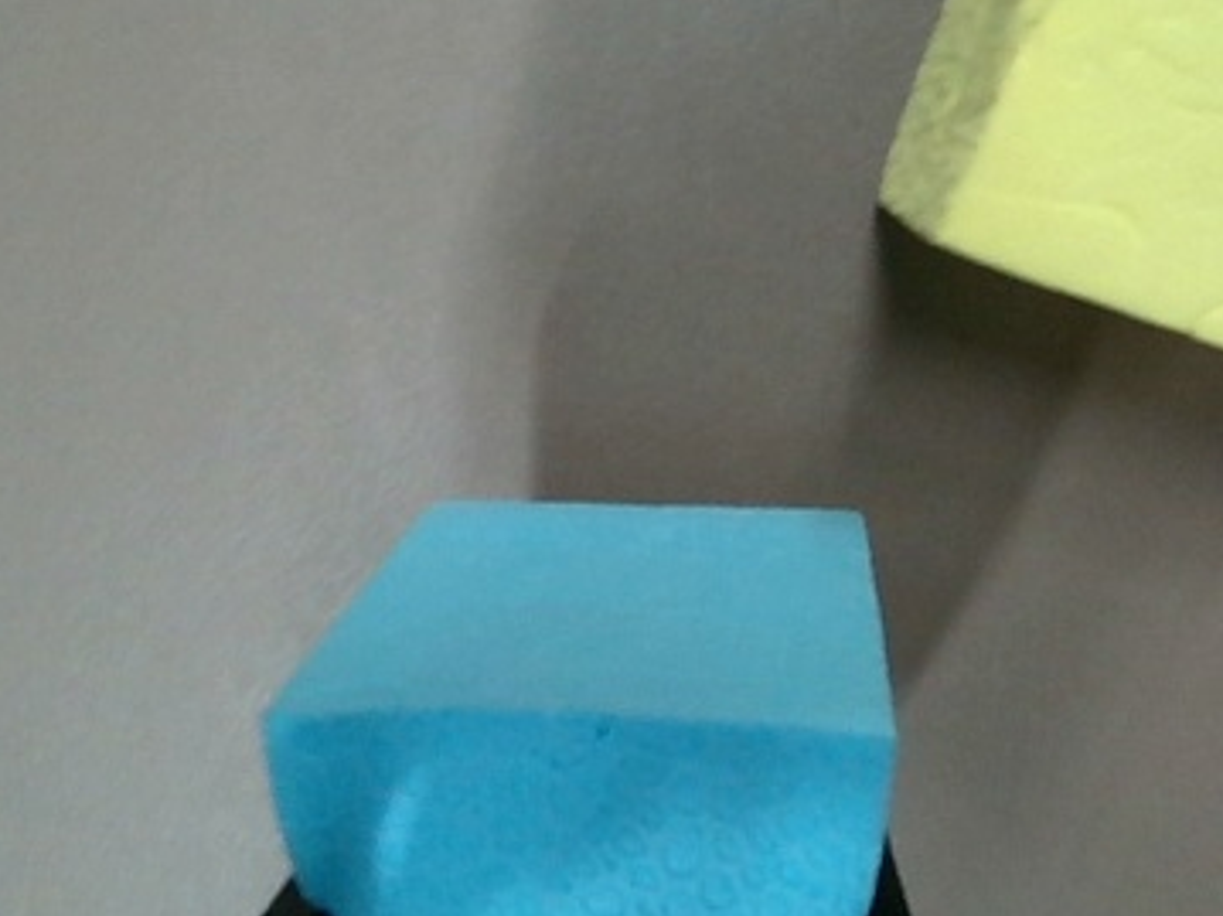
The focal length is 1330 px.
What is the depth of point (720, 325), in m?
0.201
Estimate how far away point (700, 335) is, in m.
0.201
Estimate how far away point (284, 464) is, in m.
0.209
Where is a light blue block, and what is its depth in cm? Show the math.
Position in the image: (584, 744)
Endpoints: (294, 863), (877, 863)
Apparent size = 877 - 294 = 583 px
Physical size ~ 5.5 cm
Depth = focal length * physical size / apparent size = 1330 * 5.5 / 583 = 12.5 cm
